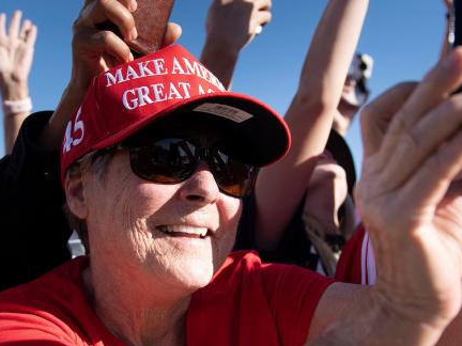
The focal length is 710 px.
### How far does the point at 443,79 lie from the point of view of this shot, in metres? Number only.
0.359

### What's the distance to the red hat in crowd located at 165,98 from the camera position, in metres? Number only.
0.639

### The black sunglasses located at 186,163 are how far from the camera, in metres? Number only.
0.648

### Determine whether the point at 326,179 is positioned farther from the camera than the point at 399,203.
yes

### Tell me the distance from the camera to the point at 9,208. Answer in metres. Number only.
0.789

